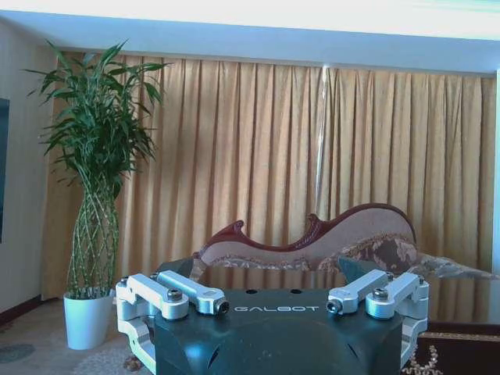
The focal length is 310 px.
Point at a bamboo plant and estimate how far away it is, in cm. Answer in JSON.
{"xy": [99, 136], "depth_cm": 206.8}
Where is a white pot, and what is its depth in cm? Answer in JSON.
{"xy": [87, 316], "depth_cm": 205.8}
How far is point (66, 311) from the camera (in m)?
2.073
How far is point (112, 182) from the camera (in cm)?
221.6
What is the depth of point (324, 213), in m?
2.888
